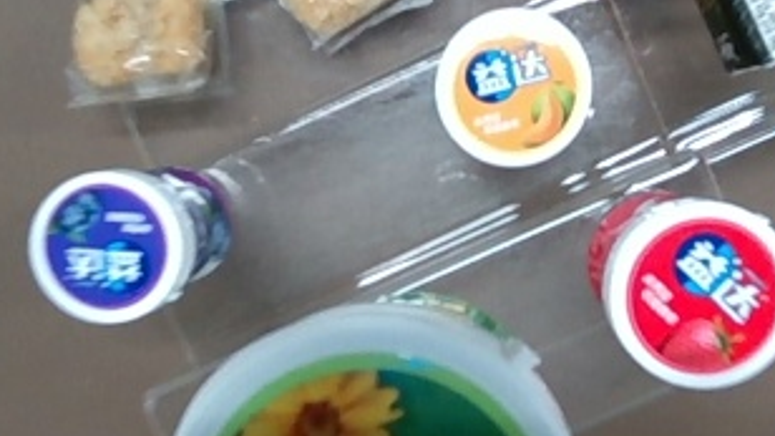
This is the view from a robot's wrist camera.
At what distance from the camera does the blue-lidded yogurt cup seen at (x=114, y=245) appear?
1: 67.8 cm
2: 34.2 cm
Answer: 2
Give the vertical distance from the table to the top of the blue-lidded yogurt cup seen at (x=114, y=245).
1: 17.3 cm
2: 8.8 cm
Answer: 1
